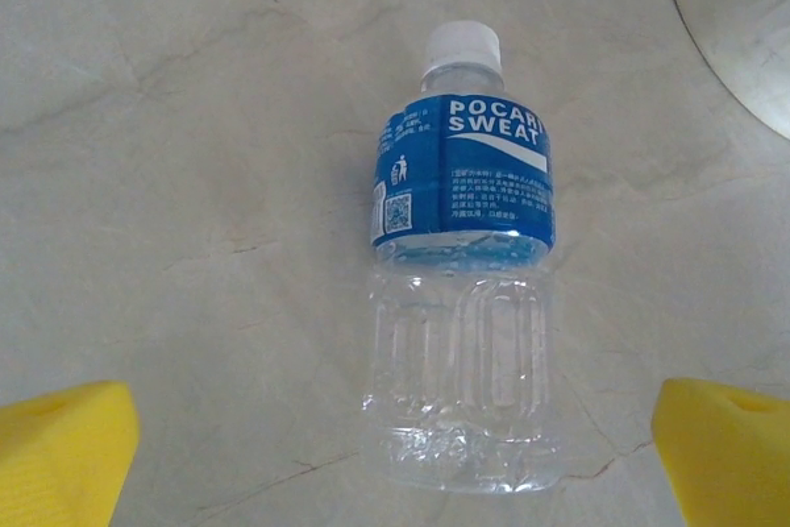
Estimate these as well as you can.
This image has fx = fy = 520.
Which way, and how far, should the hand shift sideways to be centered on the bottle, in centimetres? No need to be exact.
Answer: 2 right
Along the approach vector, what's the offset from the TCP to the bottle, in centimetres? No need to be exact. Leave out the unit.
Answer: 7
